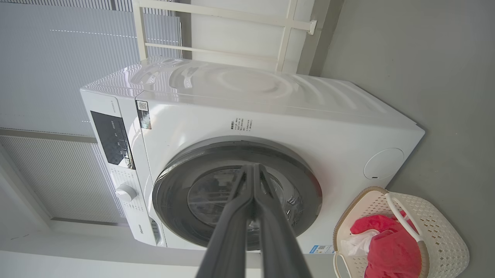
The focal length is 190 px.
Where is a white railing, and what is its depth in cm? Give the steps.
Location: (286, 22)
Opposite edges: (136, 35), (289, 35)
Span in the image = 289 - 136 = 153 px
Real span ≈ 85.8 cm
Depth = focal length * real span / span in the image = 190 * 85.8 / 153 = 106.5 cm
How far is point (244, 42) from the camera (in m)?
1.233
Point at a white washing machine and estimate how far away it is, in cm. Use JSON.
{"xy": [193, 118], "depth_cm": 43.3}
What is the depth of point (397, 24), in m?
0.600
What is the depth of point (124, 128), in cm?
45.3
